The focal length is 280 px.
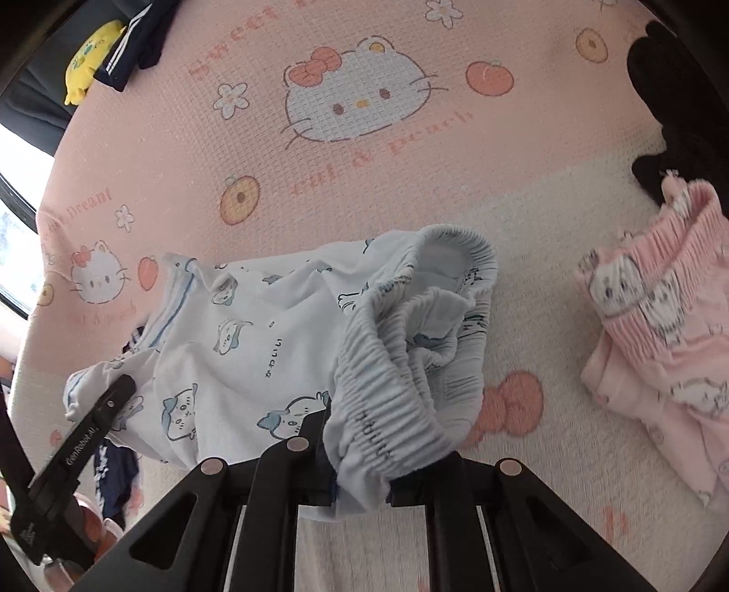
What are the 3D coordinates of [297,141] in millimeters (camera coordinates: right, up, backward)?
(-78, 190, -273)

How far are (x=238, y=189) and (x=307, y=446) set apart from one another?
12.48 inches

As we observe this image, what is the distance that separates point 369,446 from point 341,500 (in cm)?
2.5

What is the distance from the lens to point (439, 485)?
0.062 metres

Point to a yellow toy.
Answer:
(91,54)

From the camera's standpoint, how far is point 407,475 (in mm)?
71

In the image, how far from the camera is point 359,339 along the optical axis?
7.8 centimetres

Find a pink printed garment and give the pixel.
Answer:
(660, 328)

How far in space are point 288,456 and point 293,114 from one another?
1.116 ft

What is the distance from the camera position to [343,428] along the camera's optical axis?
0.071 metres

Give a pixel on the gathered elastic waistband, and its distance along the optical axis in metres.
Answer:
(387, 410), 0.070 metres

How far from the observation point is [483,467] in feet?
0.231

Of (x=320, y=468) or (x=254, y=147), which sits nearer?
(x=320, y=468)

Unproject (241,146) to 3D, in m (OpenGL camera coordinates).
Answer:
(-0.157, 0.205, -0.288)

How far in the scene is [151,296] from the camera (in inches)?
12.84

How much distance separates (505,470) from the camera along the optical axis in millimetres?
64

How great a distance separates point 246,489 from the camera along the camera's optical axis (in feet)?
0.210

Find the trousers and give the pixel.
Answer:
(237, 345)

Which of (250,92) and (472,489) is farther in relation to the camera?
(250,92)

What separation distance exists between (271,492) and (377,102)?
0.333m

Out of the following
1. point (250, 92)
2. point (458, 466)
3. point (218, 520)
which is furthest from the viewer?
point (250, 92)
